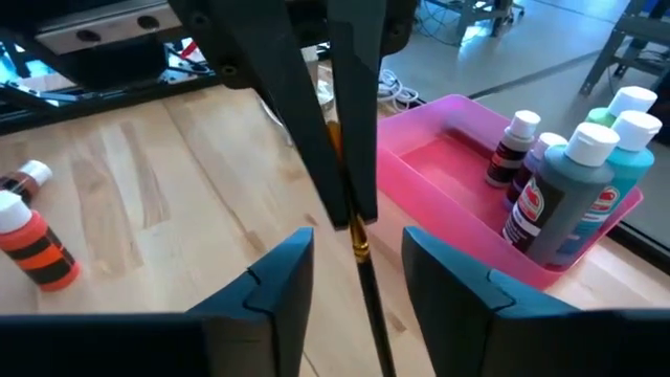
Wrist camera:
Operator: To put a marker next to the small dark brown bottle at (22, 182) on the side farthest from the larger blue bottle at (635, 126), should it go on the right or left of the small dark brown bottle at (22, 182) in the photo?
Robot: left
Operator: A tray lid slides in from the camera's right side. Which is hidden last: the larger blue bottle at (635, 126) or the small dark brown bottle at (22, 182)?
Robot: the small dark brown bottle
